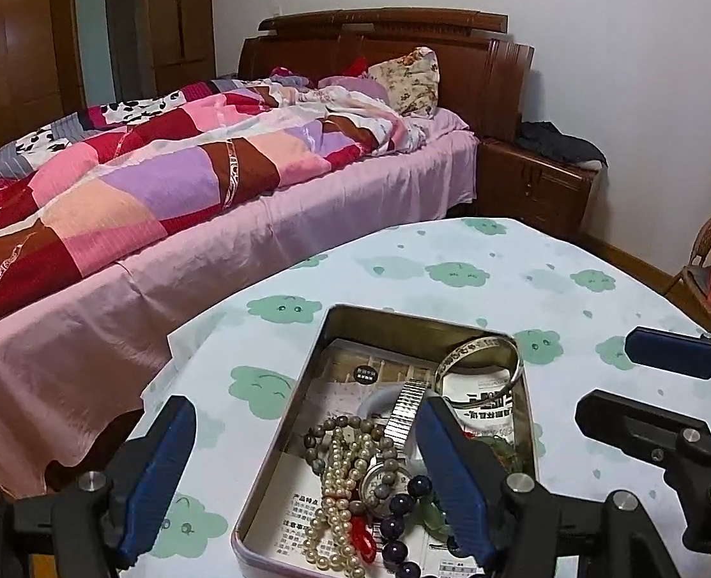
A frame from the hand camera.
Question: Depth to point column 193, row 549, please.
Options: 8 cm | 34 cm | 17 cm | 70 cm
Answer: 17 cm

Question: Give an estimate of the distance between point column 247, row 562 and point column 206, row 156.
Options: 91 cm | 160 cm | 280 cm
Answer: 91 cm

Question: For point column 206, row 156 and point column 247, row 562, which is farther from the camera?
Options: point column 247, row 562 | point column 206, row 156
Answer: point column 206, row 156

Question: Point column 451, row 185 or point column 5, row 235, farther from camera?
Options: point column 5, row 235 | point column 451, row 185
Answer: point column 451, row 185

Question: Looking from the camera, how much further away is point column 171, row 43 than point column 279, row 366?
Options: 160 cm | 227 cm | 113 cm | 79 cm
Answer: 227 cm

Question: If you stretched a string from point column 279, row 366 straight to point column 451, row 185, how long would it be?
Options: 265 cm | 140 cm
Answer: 140 cm

